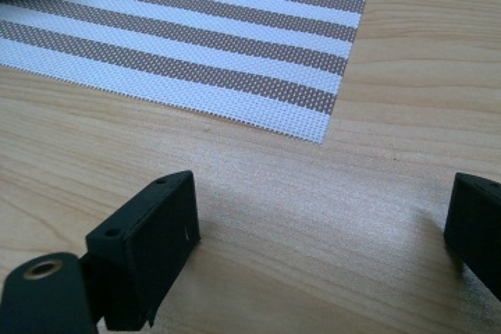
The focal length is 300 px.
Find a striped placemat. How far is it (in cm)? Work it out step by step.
Pixel: (237, 59)
Opposite edges: (25, 70), (343, 70)
Apparent span = 343 - 25 = 318 px
Actual span: about 14.4 cm
Distance = focal length * actual span / apparent span = 300 * 14.4 / 318 = 13.6 cm
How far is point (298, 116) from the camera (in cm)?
12.4
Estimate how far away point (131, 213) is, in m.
0.06
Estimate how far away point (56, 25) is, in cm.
15.2
